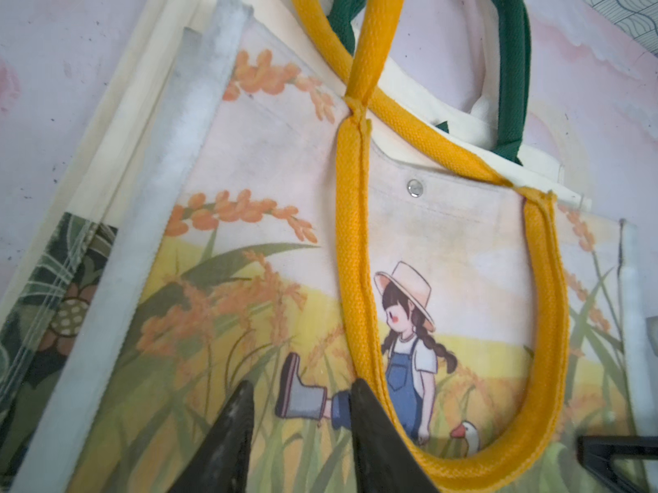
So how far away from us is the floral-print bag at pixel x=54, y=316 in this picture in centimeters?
10.3 cm.
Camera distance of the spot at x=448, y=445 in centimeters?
16.9 cm.
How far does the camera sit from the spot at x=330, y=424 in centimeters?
14.2 cm.
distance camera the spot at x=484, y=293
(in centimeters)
19.0 cm.
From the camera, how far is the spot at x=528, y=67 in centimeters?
24.5 cm.
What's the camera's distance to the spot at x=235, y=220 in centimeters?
12.8 cm.
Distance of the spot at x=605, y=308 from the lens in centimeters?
22.7 cm.
